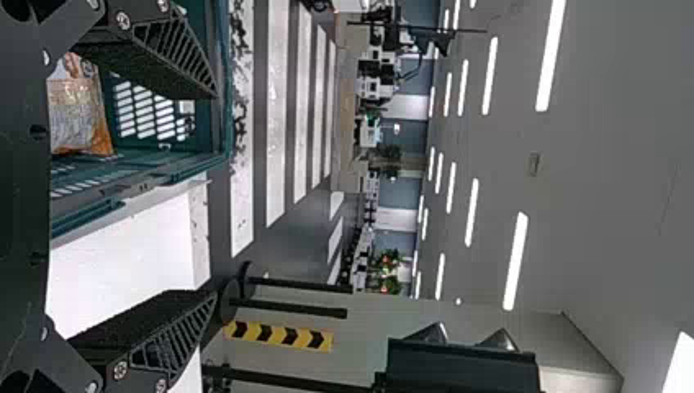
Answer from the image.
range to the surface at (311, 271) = 5707 millimeters.
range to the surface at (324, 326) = 2672 millimeters.
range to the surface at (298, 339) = 2524 millimeters.
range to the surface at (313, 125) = 4940 millimeters.
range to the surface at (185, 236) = 642 millimeters.
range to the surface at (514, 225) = 4364 millimeters.
